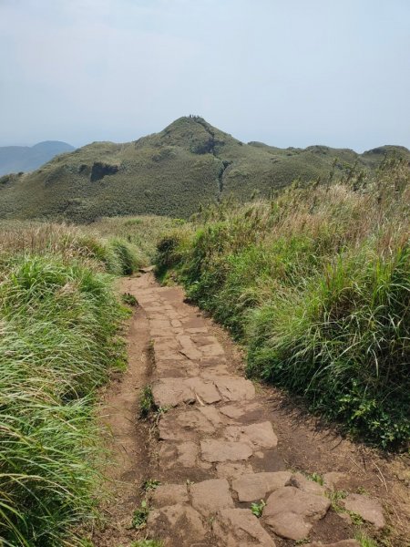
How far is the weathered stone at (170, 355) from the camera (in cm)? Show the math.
Endpoints: (154, 357), (186, 357)
True size ≈ 36.0 cm
Size in pixels = 186 - 154 = 32 px
Focal length ≈ 370 px
Depth = focal length × true size / size in pixels = 370 × 36.0 / 32 = 416.2 cm
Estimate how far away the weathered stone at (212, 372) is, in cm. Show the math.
Endpoints: (199, 373), (230, 372)
True size ≈ 31.7 cm
Size in pixels = √((230 - 199)² + (373 - 372)²) = 31 px
Depth = focal length × true size / size in pixels = 370 × 31.7 / 31 = 378.4 cm
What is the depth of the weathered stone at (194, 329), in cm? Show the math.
Endpoints: (185, 331), (208, 328)
True size ≈ 31.6 cm
Size in pixels = √((208 - 185)² + (331 - 328)²) = 23 px
Depth = focal length × true size / size in pixels = 370 × 31.6 / 23 = 508.3 cm
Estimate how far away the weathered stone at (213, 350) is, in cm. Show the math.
Endpoints: (202, 353), (222, 348)
True size ≈ 24.7 cm
Size in pixels = √((222 - 202)² + (353 - 348)²) = 21 px
Depth = focal length × true size / size in pixels = 370 × 24.7 / 21 = 435.2 cm
